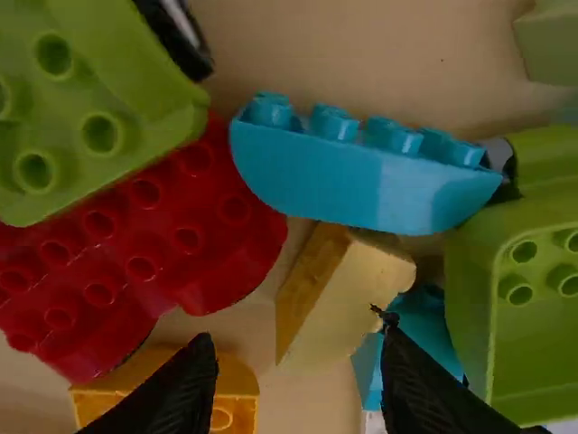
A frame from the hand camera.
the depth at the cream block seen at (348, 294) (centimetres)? 9.6 cm or so.
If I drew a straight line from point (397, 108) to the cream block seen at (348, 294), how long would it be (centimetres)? They're about 5.7 cm apart.
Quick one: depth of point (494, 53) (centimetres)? The camera is 10.0 cm from point (494, 53).
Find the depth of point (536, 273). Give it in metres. I'd say 0.107 m.
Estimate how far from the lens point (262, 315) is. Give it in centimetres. About 13.7 cm from the camera.
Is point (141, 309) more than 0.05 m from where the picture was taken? yes
